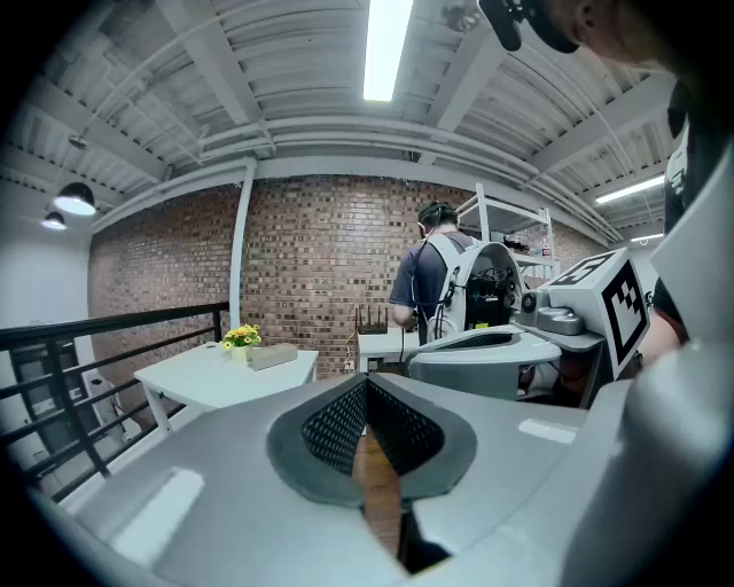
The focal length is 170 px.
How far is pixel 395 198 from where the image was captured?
1.681 metres

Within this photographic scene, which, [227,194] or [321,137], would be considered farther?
[227,194]

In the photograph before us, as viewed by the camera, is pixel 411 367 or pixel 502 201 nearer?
pixel 411 367

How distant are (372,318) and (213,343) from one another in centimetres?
132.6

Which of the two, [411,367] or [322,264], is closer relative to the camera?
[411,367]

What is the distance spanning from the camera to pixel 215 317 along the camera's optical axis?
133.9 cm

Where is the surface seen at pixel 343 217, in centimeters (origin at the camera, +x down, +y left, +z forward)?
(-75.0, 23.4, 164.4)

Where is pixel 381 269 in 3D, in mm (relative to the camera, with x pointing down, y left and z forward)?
(-216, -142, 1681)

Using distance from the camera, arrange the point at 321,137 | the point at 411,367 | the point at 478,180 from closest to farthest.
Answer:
the point at 411,367 → the point at 321,137 → the point at 478,180

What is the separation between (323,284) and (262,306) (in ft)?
2.239

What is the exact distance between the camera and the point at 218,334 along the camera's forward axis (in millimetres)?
1361

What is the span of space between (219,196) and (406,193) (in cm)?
215.6

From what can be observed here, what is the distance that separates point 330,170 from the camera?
1607mm

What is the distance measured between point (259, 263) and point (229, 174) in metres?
1.226

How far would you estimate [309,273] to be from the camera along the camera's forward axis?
5.338 feet

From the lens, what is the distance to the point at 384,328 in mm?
1465

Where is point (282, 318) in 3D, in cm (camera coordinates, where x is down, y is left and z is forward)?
(26.1, 83.7, 161.2)

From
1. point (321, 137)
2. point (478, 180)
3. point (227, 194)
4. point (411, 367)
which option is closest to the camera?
point (411, 367)

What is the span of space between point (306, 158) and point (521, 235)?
273.1 centimetres

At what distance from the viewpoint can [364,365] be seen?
111.1 cm

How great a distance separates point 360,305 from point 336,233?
75.2 cm

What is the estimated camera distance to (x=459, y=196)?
5.710ft

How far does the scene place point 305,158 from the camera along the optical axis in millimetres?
1579
